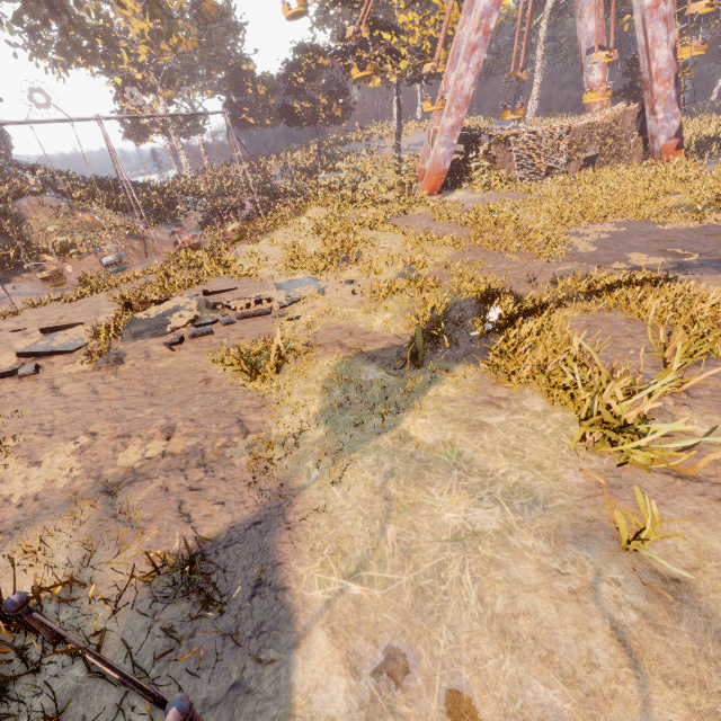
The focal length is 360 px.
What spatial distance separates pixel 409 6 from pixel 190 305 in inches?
1678

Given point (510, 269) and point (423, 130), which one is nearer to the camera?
point (510, 269)

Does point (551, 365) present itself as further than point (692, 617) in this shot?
Yes

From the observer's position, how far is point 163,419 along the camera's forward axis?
6.44 metres

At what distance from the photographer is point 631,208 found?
1655cm

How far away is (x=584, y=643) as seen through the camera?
10.4 feet

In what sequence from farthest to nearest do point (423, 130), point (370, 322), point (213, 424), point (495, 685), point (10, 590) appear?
point (423, 130) → point (370, 322) → point (213, 424) → point (10, 590) → point (495, 685)

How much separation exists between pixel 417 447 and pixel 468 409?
1.21m

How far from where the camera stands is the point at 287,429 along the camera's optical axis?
5.97m

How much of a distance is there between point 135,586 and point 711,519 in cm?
630

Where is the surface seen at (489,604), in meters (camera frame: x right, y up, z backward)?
(1.26, -2.38, -3.52)

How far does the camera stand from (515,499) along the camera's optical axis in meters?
4.42

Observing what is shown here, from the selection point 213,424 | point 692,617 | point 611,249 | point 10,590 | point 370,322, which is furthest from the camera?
point 611,249

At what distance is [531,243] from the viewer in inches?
548

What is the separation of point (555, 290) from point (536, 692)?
8.79 m

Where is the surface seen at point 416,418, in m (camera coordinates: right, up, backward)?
(0.90, -0.94, -5.82)

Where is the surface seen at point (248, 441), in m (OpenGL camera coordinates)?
(-1.79, -1.29, -5.77)

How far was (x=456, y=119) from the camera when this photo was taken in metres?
22.2

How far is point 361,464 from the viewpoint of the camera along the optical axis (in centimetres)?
506

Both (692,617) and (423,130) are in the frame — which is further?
(423,130)

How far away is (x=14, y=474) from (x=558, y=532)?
7.71 meters

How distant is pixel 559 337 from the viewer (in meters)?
6.96

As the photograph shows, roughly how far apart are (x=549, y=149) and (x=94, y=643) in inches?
1190
